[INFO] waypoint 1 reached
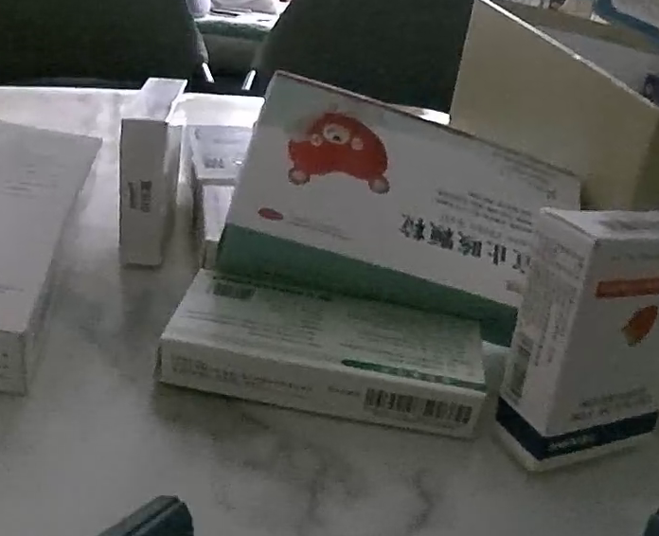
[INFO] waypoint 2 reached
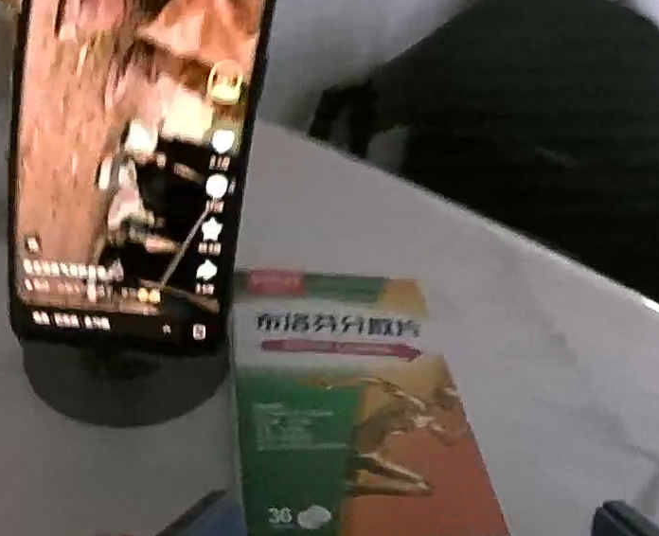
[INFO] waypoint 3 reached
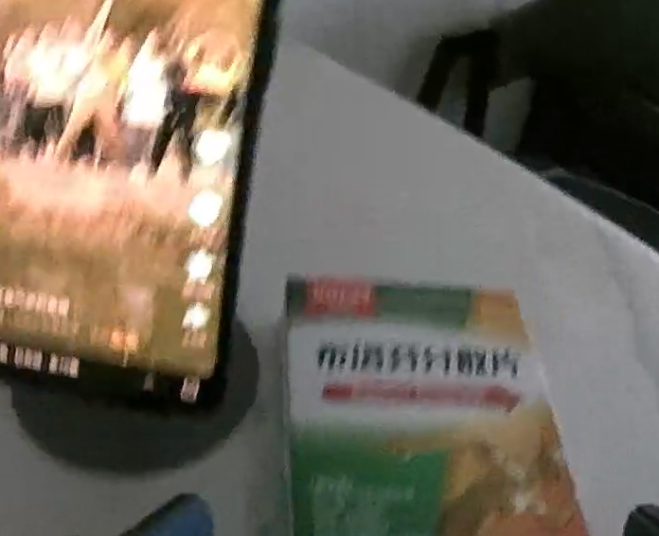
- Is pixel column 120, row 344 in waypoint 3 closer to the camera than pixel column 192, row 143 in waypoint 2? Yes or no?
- yes
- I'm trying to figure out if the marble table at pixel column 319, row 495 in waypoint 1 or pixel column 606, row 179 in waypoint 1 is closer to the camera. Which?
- the marble table at pixel column 319, row 495 in waypoint 1
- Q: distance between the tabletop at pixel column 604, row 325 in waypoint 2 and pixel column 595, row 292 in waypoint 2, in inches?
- approximately 1.2 inches
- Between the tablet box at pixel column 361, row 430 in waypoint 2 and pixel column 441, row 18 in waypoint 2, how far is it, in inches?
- approximately 40.7 inches
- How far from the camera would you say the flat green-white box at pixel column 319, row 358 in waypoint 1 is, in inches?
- approximately 9.3 inches
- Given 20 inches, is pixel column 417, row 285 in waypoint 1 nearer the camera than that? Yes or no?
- yes
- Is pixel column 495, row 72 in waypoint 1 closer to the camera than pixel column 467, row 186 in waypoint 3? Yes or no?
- no
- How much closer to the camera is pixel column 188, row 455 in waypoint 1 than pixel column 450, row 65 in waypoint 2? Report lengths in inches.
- 30.3 inches
